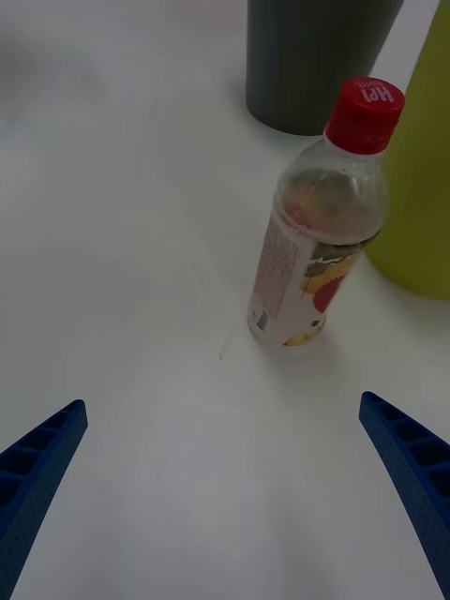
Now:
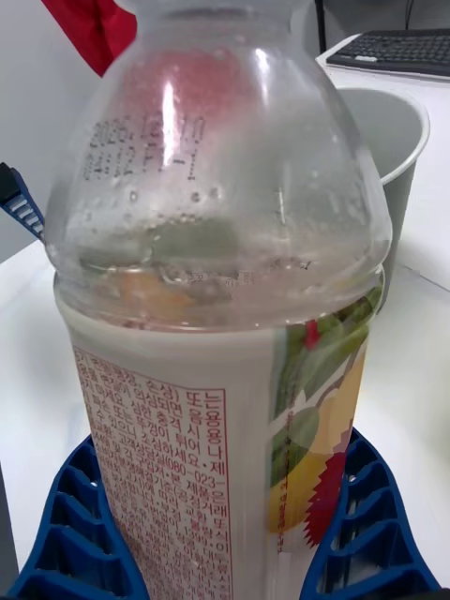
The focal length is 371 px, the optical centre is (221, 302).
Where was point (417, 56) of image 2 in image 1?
out of view
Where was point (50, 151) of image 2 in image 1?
out of view
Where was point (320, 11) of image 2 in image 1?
out of view
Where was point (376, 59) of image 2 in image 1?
out of view
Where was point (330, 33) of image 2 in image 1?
out of view
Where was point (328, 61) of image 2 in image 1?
out of view
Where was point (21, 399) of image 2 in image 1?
out of view
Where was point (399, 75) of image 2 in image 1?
out of view
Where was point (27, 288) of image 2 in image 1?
out of view
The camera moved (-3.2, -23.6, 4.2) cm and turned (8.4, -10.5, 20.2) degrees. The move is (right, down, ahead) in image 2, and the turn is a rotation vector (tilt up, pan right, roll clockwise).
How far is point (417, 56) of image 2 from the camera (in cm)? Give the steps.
In image 1: out of view, so can't triangulate
Depth by eye: about 79.1 cm
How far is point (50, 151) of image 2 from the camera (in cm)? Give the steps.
In image 1: out of view, so can't triangulate
Depth by eye: about 141.0 cm
